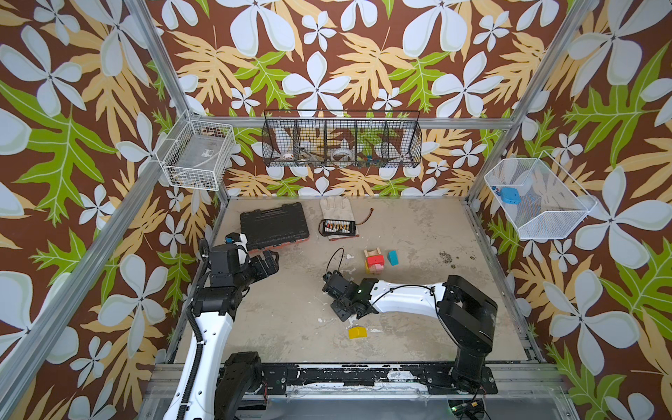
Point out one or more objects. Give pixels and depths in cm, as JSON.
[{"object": "yellow rounded wood block", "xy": [354, 332], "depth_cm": 83.7}, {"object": "black charging board yellow connectors", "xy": [327, 226], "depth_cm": 108.3}, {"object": "white work glove", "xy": [334, 208], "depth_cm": 117.1}, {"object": "black base rail", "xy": [437, 378], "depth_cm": 76.0}, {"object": "black wire basket", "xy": [296, 139], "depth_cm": 98.4}, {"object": "aluminium frame post", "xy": [138, 9], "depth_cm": 68.3}]
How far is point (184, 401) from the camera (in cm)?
39.8
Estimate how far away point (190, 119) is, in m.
0.904
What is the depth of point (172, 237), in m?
0.866
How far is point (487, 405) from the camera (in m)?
0.726
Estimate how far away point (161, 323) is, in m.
0.798
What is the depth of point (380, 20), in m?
0.717
